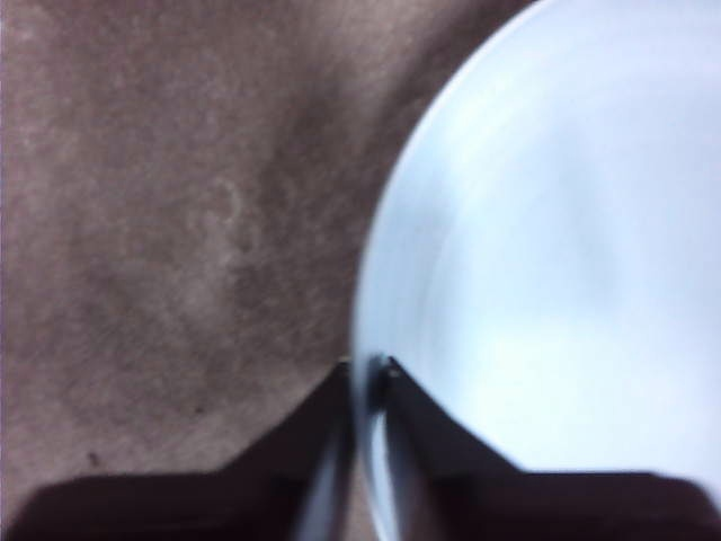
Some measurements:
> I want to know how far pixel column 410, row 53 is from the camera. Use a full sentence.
The z-distance from the camera to pixel column 410, row 53 is 5.6 in.
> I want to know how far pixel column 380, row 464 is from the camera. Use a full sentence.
The z-distance from the camera to pixel column 380, row 464 is 5.1 in.
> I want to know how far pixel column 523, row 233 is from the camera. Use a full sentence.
The z-distance from the camera to pixel column 523, row 233 is 5.7 in.
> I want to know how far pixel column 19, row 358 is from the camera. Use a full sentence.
The z-distance from the camera to pixel column 19, row 358 is 5.3 in.
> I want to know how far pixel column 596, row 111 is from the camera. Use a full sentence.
The z-distance from the camera to pixel column 596, row 111 is 5.6 in.
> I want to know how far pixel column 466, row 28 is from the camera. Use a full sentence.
The z-distance from the camera to pixel column 466, row 28 is 5.7 in.
